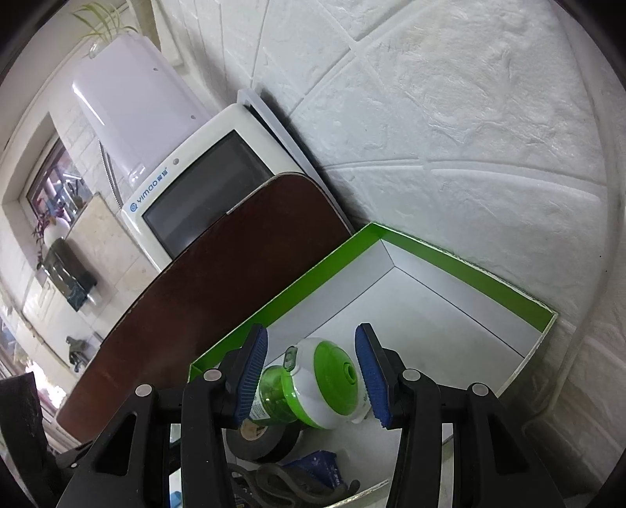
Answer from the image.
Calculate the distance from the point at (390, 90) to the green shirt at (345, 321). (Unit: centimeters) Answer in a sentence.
There isn't a green shirt in this view.
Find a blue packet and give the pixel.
(321, 465)
